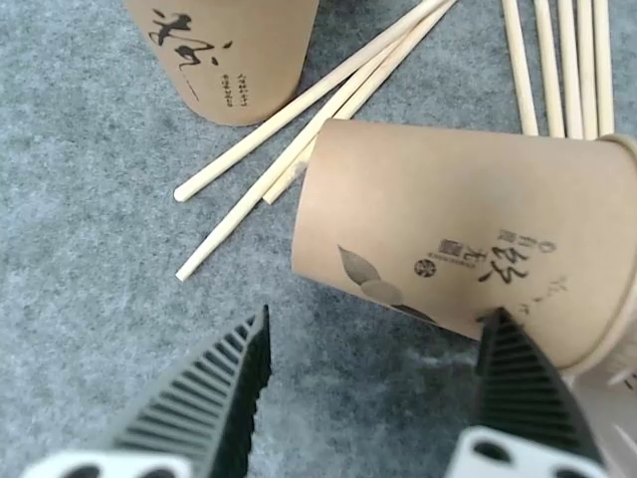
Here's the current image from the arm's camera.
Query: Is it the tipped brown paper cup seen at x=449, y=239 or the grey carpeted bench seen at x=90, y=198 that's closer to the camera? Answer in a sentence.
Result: The tipped brown paper cup is closest.
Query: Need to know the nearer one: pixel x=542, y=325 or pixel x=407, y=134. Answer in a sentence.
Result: The closer one is pixel x=542, y=325.
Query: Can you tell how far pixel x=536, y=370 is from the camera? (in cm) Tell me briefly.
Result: About 8.2 cm from the camera.
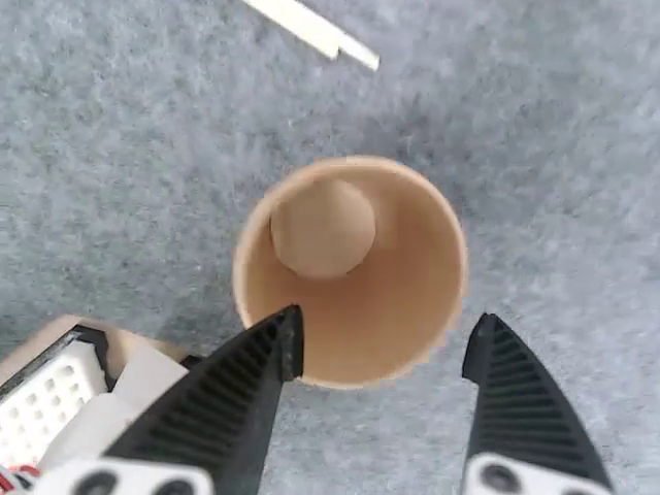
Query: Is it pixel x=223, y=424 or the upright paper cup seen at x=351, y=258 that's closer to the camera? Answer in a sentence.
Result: Pixel x=223, y=424 is closest.
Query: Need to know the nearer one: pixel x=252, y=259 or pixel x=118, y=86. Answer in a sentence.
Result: The closer one is pixel x=252, y=259.
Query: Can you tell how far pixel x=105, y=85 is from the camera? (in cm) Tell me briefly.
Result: About 20.0 cm from the camera.
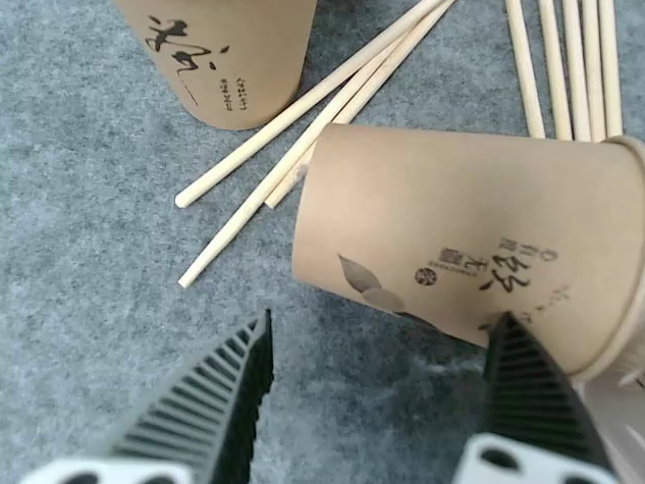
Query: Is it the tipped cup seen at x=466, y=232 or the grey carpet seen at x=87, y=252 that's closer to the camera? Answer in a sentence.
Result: The tipped cup is closest.
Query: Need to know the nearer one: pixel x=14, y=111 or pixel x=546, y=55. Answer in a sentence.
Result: The closer one is pixel x=14, y=111.
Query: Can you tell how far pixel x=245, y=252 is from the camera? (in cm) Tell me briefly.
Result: About 16.5 cm from the camera.
